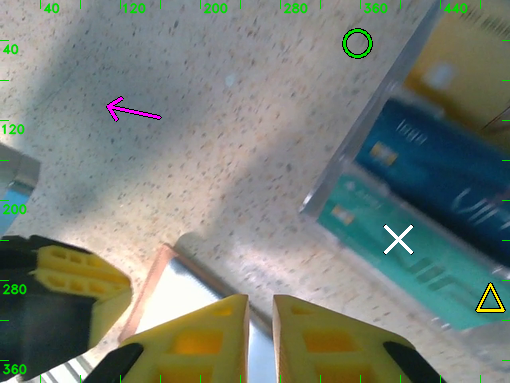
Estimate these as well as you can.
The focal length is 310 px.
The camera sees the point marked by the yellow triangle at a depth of 124 millimeters.
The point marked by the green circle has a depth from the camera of 175 millimeters.
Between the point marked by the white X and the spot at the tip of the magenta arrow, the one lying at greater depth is the spot at the tip of the magenta arrow.
